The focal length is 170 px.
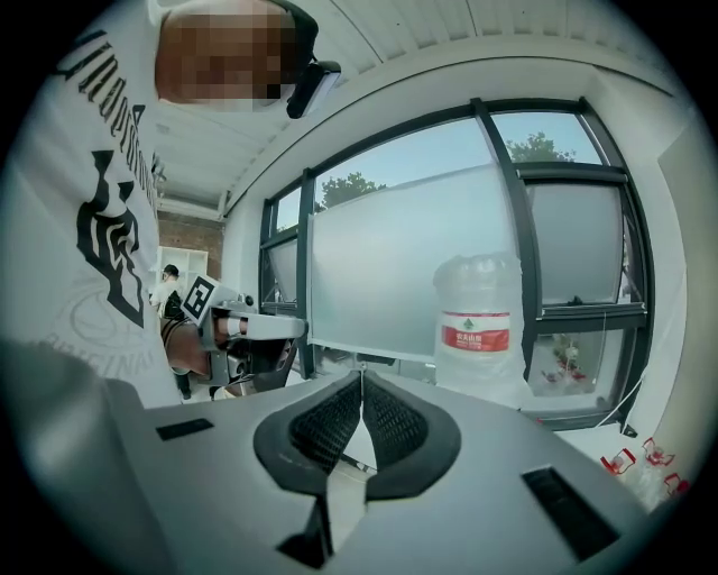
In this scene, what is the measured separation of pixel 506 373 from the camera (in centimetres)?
33.4

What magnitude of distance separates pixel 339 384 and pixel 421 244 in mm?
1069

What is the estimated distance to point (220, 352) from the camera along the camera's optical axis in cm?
19.2

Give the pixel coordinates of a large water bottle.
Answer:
(476, 327)

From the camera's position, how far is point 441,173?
3.105 ft

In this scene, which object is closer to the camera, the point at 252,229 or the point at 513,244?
the point at 513,244

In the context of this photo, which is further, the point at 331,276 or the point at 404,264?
the point at 331,276

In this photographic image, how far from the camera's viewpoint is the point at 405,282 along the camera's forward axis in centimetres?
109.0

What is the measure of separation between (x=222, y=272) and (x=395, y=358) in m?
2.93

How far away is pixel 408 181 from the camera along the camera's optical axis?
3.501 feet

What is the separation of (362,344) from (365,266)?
1.969 feet

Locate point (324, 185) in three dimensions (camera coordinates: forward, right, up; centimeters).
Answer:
(157.3, -37.8, 105.8)

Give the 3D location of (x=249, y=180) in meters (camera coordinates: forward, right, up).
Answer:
(1.749, -1.457, 1.409)

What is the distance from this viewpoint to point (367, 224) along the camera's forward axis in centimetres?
125.5

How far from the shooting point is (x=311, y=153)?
4.609 feet

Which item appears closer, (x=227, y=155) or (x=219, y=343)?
(x=219, y=343)

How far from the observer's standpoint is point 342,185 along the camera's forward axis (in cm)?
143.5

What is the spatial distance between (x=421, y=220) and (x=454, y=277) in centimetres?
72.8
